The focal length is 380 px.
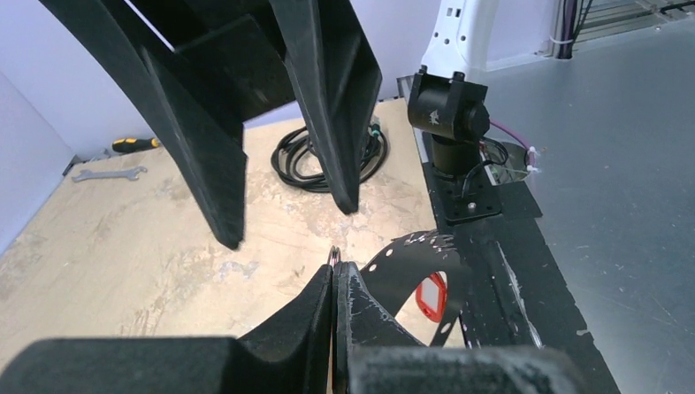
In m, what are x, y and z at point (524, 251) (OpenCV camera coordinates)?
(0.199, 0.060, 0.416)

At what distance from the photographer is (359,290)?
0.11 metres

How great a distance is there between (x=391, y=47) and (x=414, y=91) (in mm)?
312

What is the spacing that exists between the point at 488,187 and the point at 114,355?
0.50m

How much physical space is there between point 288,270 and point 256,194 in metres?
0.17

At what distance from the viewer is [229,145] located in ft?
0.58

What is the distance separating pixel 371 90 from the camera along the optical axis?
0.17 metres

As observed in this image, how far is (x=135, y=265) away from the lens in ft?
1.81

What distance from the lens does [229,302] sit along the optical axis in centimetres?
46.5

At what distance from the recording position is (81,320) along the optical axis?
1.634 feet

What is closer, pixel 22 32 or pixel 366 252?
pixel 366 252

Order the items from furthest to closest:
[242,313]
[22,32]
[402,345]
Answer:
[22,32], [242,313], [402,345]

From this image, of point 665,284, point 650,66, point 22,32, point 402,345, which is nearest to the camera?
point 402,345

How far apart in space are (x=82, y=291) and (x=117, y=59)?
1.695ft

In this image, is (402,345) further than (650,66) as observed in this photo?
No

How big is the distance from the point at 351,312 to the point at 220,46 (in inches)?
5.16

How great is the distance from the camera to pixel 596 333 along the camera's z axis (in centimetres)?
33.6

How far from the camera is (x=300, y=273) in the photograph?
0.47 m

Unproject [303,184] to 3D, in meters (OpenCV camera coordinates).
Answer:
(-0.066, -0.018, 0.579)

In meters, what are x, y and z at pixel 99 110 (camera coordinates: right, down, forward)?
(-0.511, -0.178, 0.797)

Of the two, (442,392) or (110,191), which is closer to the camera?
(442,392)

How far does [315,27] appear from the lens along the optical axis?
0.13 metres

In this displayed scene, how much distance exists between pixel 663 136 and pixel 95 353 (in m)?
0.64
